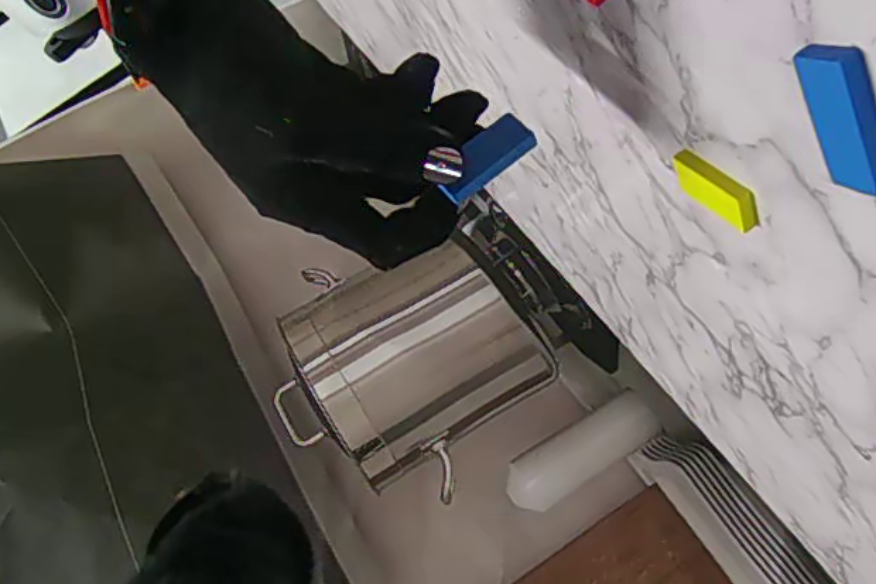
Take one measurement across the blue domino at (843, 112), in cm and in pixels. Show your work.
Real span ≈ 4.5 cm
Opposite edges: (825, 45), (865, 193)
Apparent span = √((865 − 825)² + (193 − 45)²) = 153 px
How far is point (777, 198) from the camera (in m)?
0.292
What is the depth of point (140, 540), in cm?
79.1
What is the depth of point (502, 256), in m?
0.912
